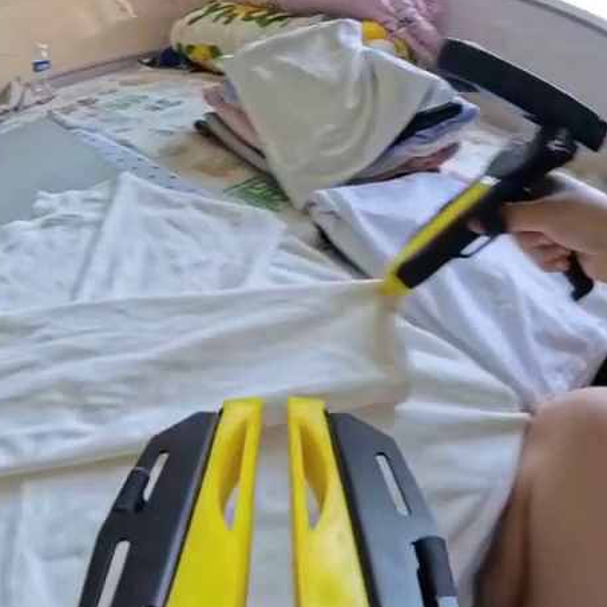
Out of pixel 301,56 and pixel 265,503, closest to the camera is pixel 265,503.
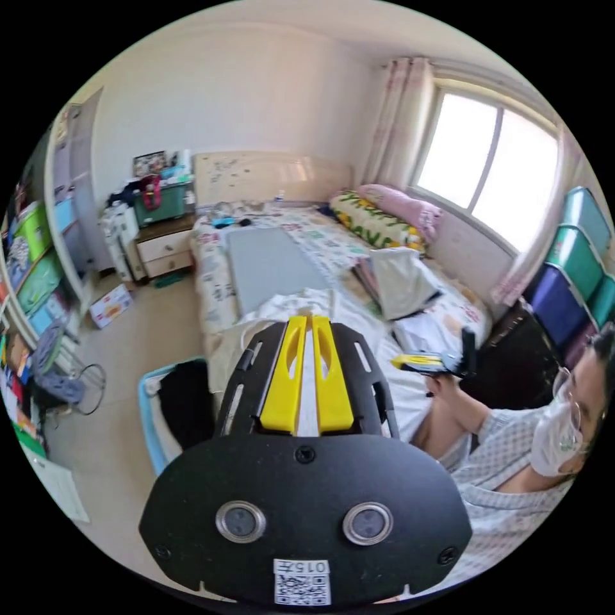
Out of pixel 346,243 and pixel 336,348, closest to the camera is pixel 336,348.
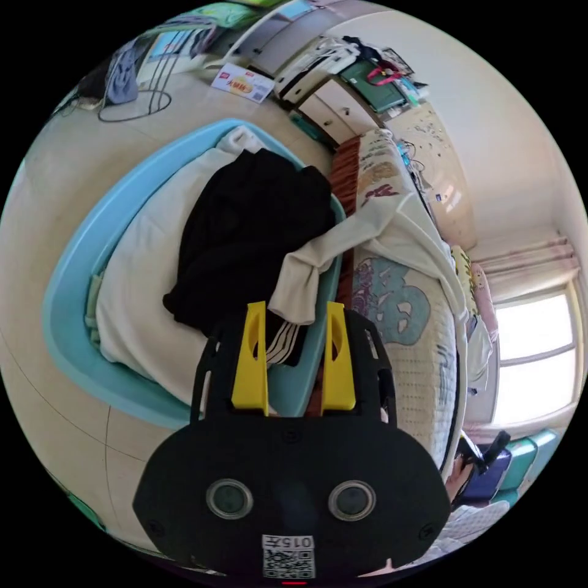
Out of pixel 353,345 and pixel 346,256, closest to the camera is pixel 353,345.
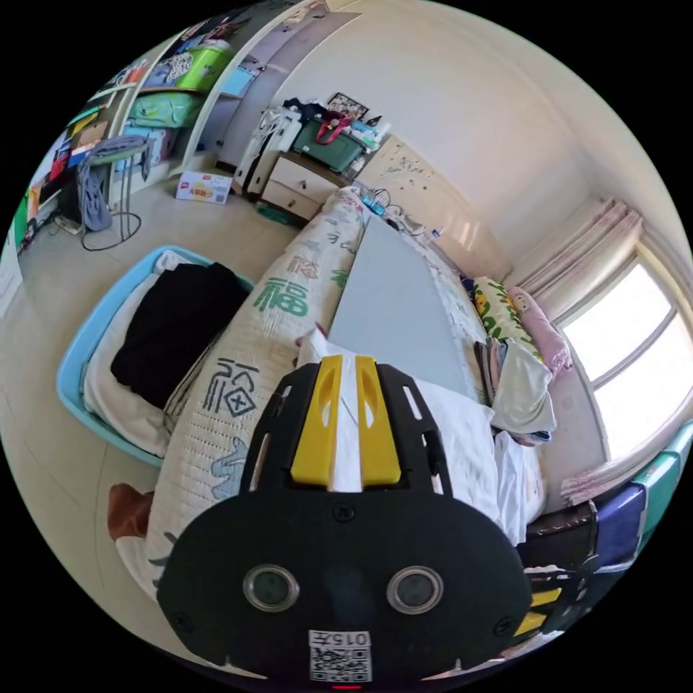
Out of pixel 369,227 and pixel 233,187, closest to the camera is pixel 369,227.
